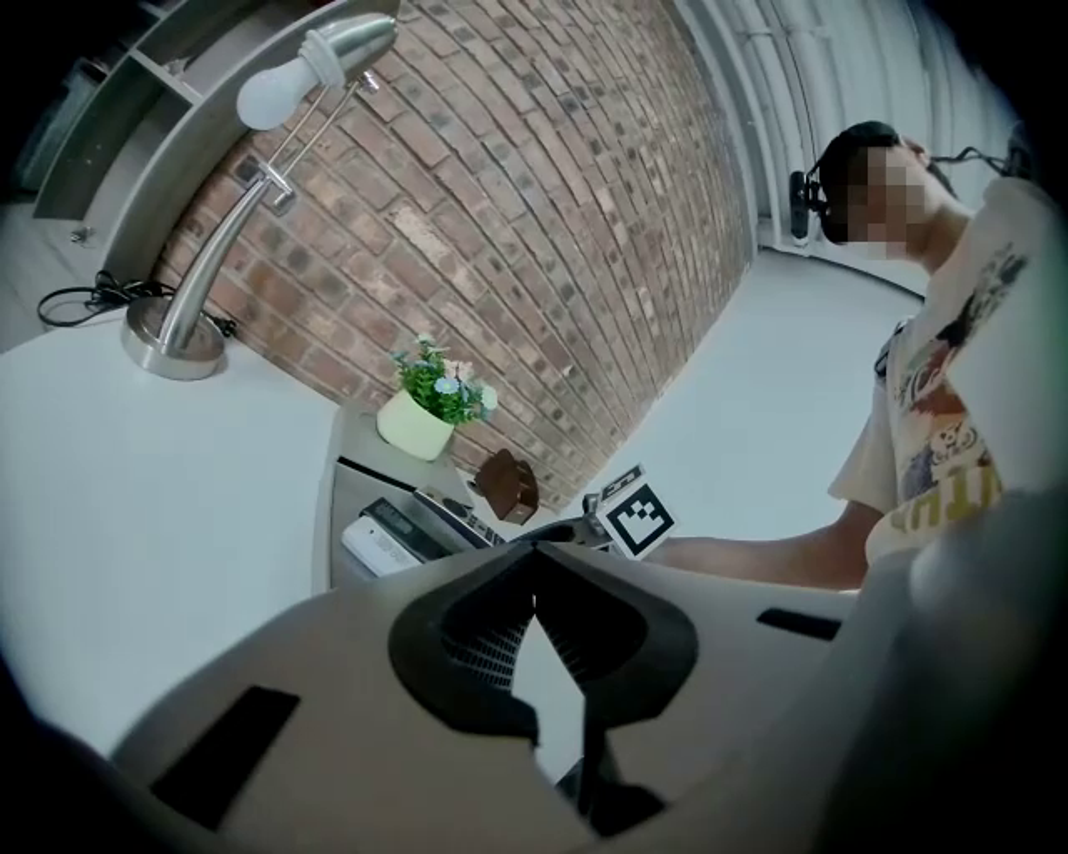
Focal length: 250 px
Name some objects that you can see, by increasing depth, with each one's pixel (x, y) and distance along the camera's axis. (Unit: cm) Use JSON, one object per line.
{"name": "potted flower plant", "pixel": [438, 394], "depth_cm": 38.4}
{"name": "brown wooden box", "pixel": [508, 484], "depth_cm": 60.5}

